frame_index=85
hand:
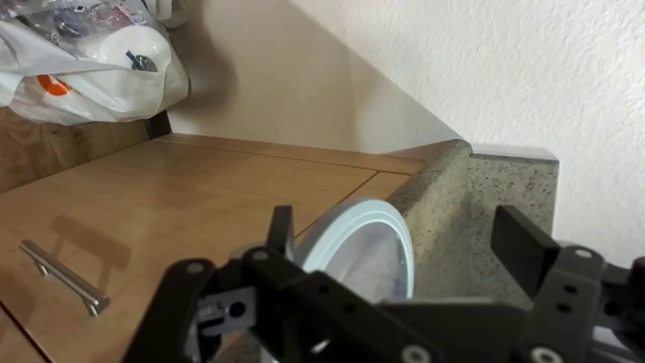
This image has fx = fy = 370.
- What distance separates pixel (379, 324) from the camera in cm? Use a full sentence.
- Pixel (379, 324) has a depth from the camera of 7.8 centimeters.
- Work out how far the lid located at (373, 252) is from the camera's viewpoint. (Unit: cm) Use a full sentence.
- From the viewpoint of this photo, the lid located at (373, 252) is 30.8 centimeters away.
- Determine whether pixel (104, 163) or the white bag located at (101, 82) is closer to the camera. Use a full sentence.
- From the camera's viewpoint, the closer of pixel (104, 163) and the white bag located at (101, 82) is the white bag located at (101, 82).
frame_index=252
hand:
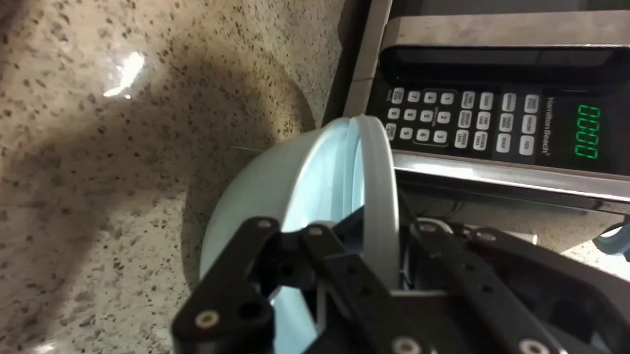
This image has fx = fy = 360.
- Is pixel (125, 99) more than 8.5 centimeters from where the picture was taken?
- yes
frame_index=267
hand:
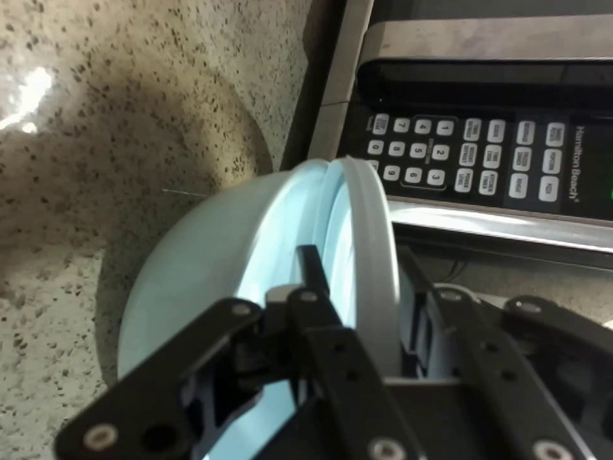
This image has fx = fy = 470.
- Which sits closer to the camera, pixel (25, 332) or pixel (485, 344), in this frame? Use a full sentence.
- Between pixel (25, 332) and pixel (485, 344), the one that comes first in depth is pixel (485, 344).
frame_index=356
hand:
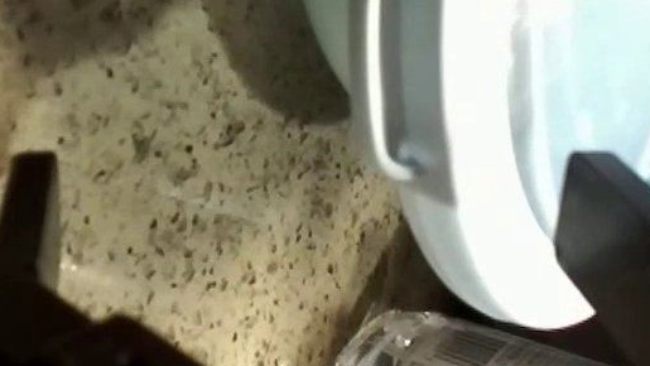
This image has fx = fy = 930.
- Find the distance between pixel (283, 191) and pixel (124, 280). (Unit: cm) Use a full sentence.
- Pixel (283, 191) and pixel (124, 280) are 7.3 centimeters apart.
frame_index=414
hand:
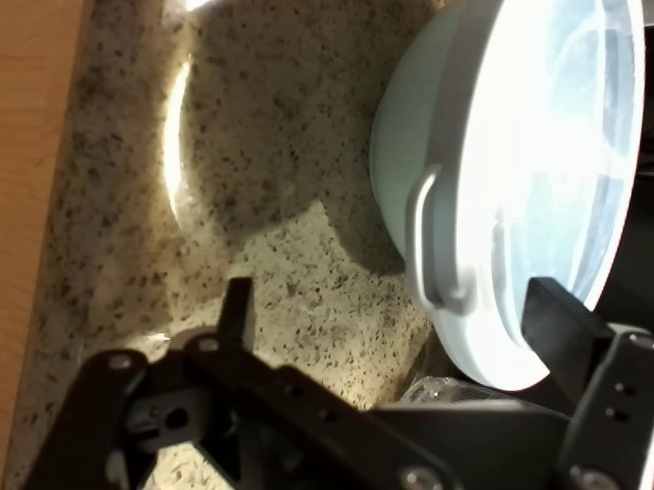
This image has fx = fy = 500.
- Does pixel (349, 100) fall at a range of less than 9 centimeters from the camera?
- no
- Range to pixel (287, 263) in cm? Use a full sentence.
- Looking through the camera, pixel (287, 263) is about 20.4 centimeters away.
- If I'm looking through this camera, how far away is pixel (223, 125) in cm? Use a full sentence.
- The estimated depth of pixel (223, 125) from the camera is 16.6 centimeters.
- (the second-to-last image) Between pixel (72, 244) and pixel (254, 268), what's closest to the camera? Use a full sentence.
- In the depth comparison of pixel (72, 244) and pixel (254, 268), the closer one is pixel (72, 244).
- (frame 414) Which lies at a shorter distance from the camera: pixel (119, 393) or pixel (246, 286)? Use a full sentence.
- When pixel (119, 393) and pixel (246, 286) are compared by distance to the camera, the closer is pixel (119, 393).
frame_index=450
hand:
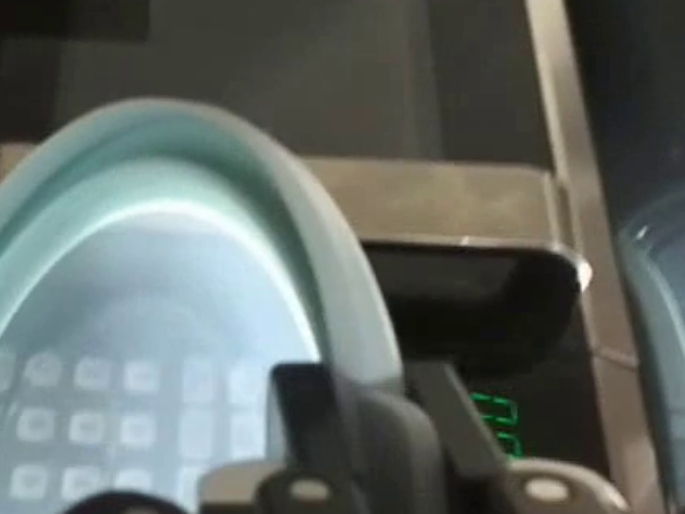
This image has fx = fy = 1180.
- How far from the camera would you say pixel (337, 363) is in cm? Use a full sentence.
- Looking through the camera, pixel (337, 363) is about 17.2 centimeters away.
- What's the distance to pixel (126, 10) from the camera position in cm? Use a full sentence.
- Pixel (126, 10) sits 46.6 centimeters from the camera.
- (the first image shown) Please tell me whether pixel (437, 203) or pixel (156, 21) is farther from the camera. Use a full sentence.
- Between pixel (437, 203) and pixel (156, 21), the one lying at greater depth is pixel (156, 21).
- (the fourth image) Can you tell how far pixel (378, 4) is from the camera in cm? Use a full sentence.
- The range from the camera to pixel (378, 4) is 16.3 centimeters.
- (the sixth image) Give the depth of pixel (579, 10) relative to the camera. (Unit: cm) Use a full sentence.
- Pixel (579, 10) is at a depth of 58.0 centimeters.
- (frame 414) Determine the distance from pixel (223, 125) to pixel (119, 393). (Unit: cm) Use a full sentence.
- Pixel (223, 125) and pixel (119, 393) are 9.9 centimeters apart.
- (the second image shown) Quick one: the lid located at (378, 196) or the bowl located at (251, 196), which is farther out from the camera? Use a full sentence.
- Comparing the bowl located at (251, 196) with the lid located at (378, 196), the object at greater depth is the bowl.
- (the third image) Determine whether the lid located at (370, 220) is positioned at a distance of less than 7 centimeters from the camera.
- no
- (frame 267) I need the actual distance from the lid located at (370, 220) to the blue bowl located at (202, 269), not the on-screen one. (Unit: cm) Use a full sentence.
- Between the lid located at (370, 220) and the blue bowl located at (202, 269), the distance is 6.6 centimeters.
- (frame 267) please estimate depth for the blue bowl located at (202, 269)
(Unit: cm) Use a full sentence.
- The camera depth at the blue bowl located at (202, 269) is 17.5 centimeters.
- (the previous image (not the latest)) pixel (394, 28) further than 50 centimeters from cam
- no
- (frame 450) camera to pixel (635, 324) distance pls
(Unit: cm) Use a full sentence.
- The z-distance from the camera to pixel (635, 324) is 40.1 centimeters.
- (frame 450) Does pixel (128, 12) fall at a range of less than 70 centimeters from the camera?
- yes
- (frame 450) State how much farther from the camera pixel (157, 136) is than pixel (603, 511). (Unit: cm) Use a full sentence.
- The distance from the camera to pixel (157, 136) exceeds that to pixel (603, 511) by 8.2 centimeters.
